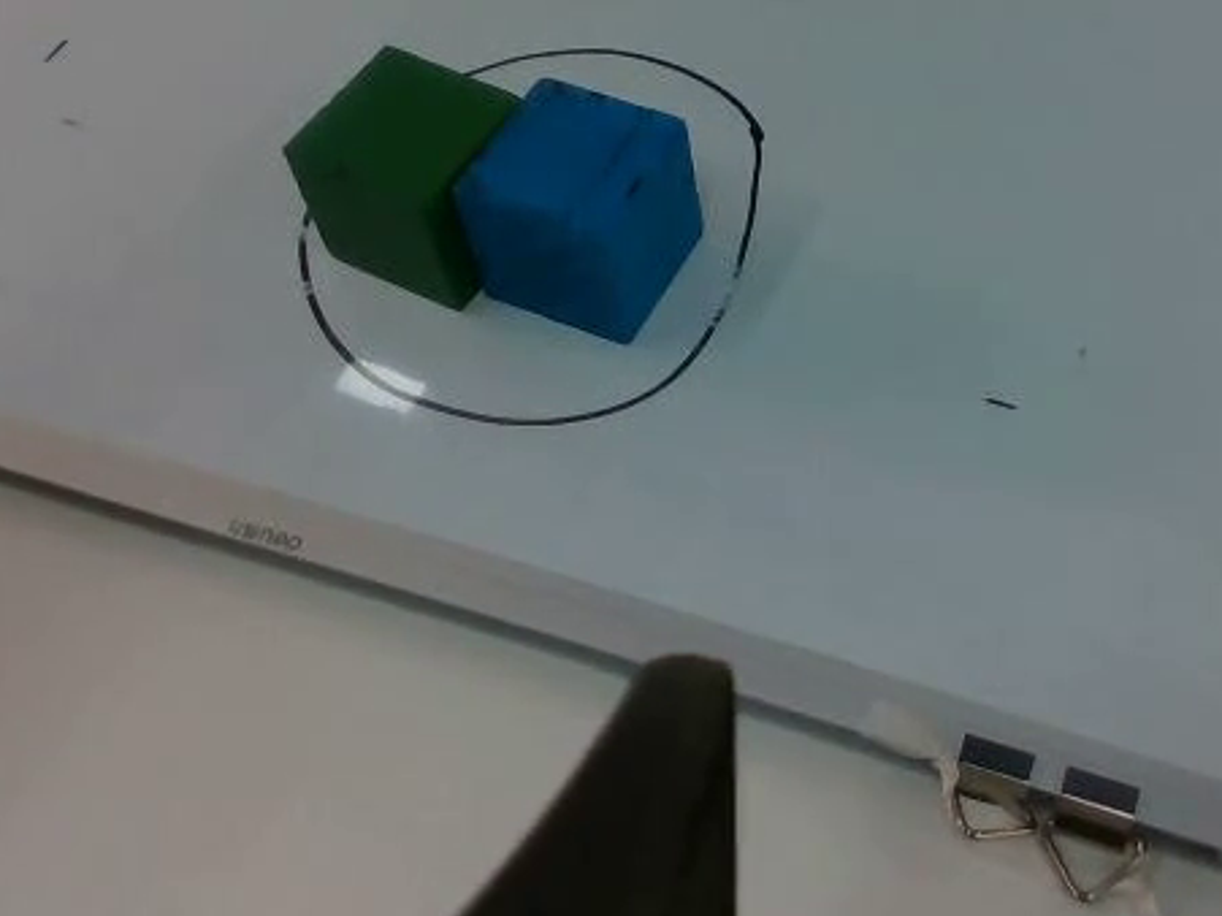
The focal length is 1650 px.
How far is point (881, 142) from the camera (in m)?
0.544
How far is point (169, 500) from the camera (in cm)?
46.7
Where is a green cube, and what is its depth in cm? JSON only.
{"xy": [383, 155], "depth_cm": 47.7}
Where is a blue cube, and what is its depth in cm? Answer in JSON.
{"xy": [581, 218], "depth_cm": 45.6}
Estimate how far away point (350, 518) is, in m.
0.460
